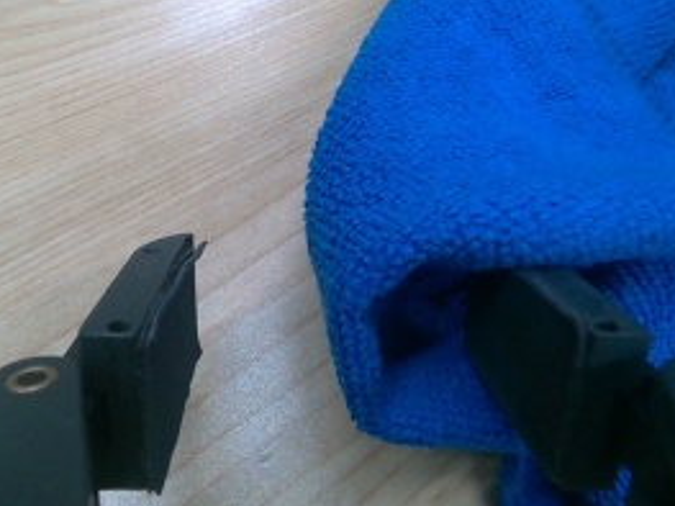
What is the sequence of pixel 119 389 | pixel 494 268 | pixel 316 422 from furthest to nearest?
pixel 316 422, pixel 494 268, pixel 119 389

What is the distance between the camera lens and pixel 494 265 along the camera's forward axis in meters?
0.087

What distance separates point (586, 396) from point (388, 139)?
4.7cm

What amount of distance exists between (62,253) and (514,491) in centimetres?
10.8

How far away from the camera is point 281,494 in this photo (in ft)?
0.362

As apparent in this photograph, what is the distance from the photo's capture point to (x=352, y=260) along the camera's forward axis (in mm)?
83

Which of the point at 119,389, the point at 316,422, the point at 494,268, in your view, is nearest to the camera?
the point at 119,389

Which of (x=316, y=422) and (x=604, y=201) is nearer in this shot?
(x=604, y=201)

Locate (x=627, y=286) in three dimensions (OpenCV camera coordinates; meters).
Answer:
(0.051, 0.006, 0.104)

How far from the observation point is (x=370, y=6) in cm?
18.3

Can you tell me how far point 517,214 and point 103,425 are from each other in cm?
6.3

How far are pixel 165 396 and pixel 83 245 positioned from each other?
6.8 cm

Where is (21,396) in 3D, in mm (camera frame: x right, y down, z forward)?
(-36, 16, 60)

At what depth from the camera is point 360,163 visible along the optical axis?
90 mm

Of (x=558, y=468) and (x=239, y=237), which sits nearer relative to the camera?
(x=558, y=468)

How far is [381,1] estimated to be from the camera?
0.184m

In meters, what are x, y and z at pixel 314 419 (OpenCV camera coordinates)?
(-0.005, 0.035, 0.118)

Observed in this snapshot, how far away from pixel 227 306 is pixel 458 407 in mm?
58

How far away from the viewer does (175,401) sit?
8.2cm

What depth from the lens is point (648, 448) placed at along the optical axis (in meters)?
0.068

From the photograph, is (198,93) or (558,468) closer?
(558,468)

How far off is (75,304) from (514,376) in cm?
9.4

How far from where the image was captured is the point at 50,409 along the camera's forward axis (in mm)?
58
